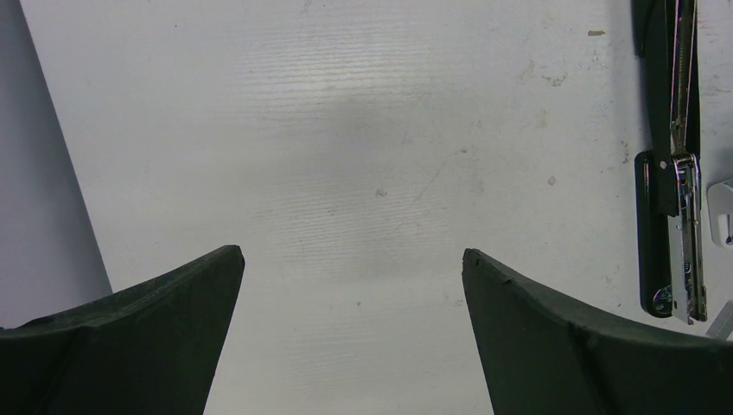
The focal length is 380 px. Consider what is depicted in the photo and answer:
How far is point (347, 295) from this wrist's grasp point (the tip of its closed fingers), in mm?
177

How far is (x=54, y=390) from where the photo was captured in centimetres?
6.0

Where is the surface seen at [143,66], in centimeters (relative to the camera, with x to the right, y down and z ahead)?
(-15.6, -10.3, 26.1)

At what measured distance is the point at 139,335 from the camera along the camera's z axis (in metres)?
0.082

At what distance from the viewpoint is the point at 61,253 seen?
29.6 cm

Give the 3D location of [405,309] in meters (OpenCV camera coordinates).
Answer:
(0.036, 0.085, 0.324)

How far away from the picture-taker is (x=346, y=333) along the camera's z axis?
0.328m

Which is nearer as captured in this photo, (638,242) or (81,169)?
(81,169)

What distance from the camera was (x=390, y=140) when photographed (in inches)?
11.15

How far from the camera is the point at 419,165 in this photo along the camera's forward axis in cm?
29.0

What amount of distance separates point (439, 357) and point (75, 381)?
317 millimetres

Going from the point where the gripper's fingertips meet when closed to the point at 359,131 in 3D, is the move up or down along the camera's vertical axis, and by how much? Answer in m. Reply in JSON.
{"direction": "up", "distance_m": 0.077}

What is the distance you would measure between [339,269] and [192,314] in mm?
207

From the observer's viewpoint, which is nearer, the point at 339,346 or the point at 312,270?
the point at 312,270

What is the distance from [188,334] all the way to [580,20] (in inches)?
12.26

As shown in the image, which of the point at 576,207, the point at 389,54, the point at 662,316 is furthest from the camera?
the point at 662,316

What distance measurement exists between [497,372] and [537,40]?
24.8 centimetres

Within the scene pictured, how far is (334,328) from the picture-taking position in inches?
12.85

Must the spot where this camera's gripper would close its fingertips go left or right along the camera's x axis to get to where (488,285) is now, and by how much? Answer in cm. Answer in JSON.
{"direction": "right", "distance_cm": 4.4}

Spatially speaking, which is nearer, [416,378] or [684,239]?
[684,239]

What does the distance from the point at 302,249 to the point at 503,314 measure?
21.8 centimetres

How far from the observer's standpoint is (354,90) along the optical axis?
10.70 inches

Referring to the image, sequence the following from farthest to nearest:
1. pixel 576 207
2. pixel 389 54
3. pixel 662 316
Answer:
pixel 662 316
pixel 576 207
pixel 389 54

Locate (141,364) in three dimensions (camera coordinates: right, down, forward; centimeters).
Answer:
(-5.0, 3.4, 8.3)

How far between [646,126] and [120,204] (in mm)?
414

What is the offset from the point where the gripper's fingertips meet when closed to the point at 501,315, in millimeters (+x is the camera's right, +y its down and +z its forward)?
(44, 12, -43)

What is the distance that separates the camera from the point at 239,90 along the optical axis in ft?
0.881
